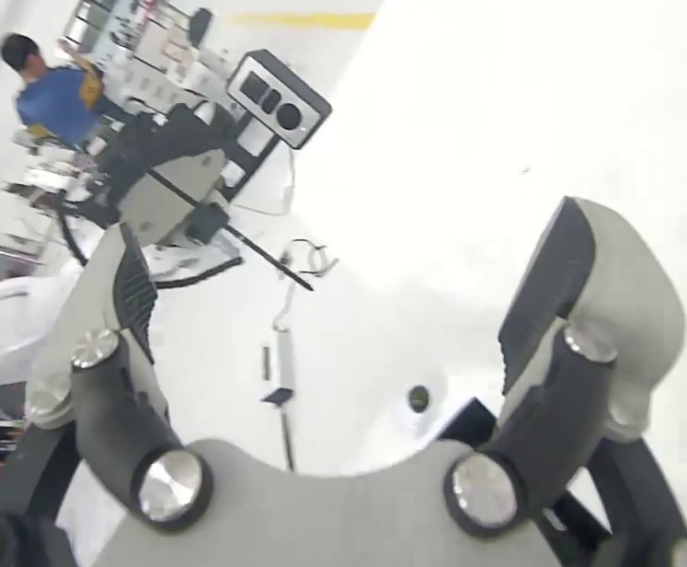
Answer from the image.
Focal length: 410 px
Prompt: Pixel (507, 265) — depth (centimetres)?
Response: Depth: 41.0 cm.

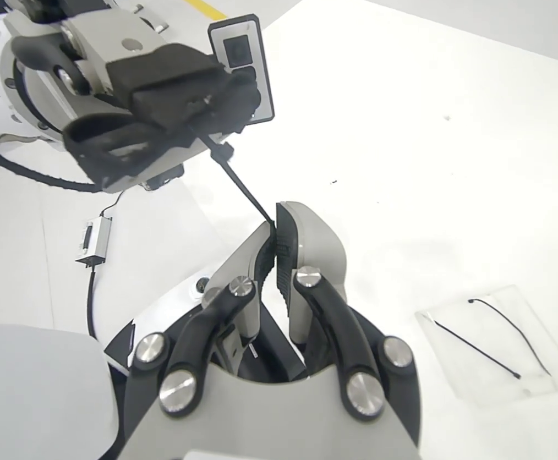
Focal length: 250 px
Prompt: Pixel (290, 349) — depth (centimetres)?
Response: Depth: 35.1 cm.

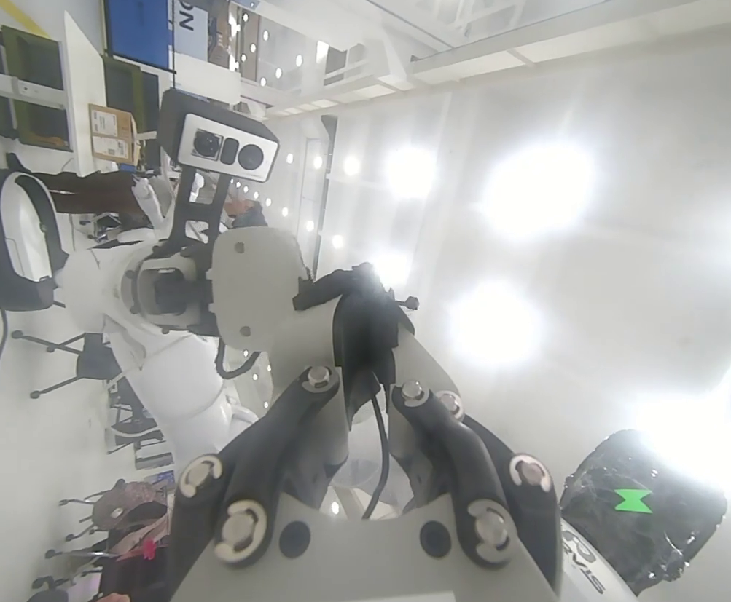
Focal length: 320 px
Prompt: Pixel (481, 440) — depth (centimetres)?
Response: Depth: 8.0 cm.

